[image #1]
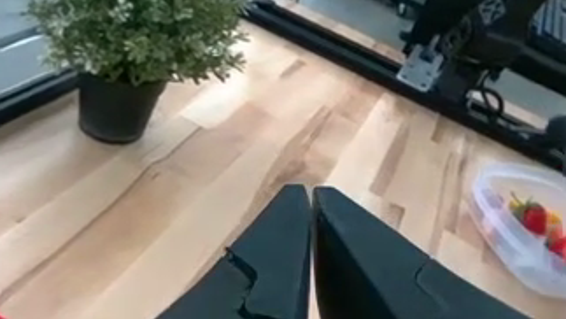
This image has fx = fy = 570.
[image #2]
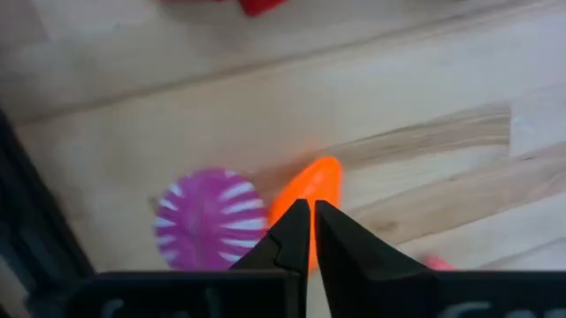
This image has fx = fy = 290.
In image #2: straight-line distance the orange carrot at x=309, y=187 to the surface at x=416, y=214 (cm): 14
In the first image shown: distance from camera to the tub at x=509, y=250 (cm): 59
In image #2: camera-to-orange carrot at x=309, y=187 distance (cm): 19
